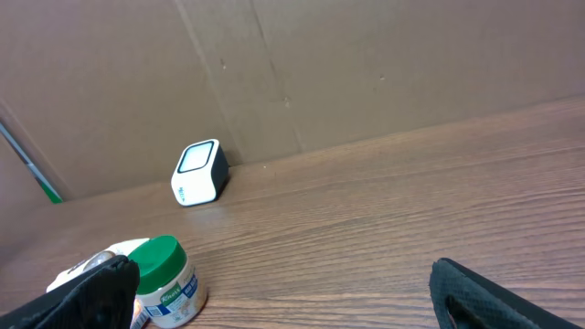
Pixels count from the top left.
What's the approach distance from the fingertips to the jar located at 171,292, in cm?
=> Looking down the gripper's axis, the fingertips are behind the jar located at 171,292 by 15.0 cm.
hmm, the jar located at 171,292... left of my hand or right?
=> The jar located at 171,292 is positioned to the gripper's left.
